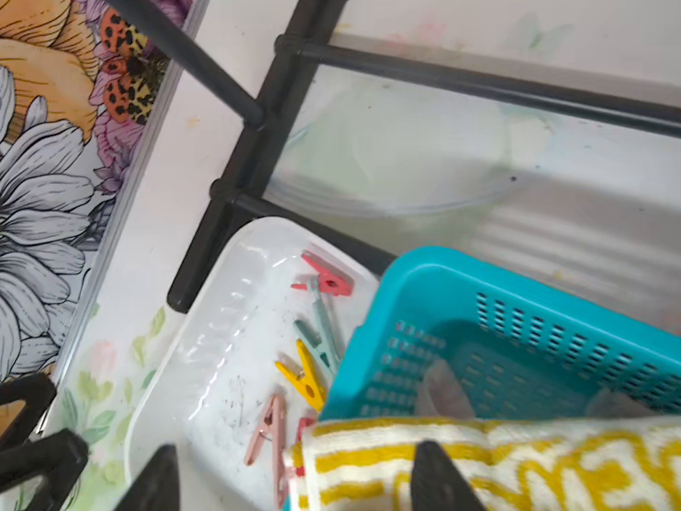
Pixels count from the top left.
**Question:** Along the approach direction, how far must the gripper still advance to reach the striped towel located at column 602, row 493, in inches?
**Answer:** about 2.6 in

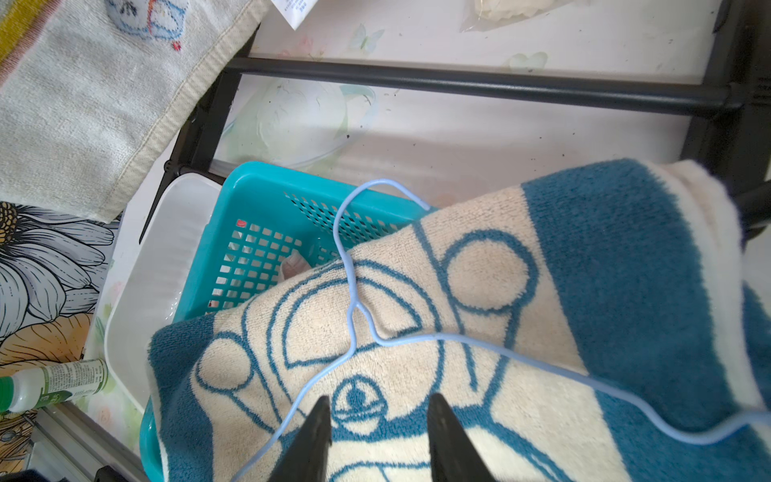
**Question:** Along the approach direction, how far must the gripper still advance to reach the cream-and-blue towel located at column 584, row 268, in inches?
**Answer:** about 1.6 in

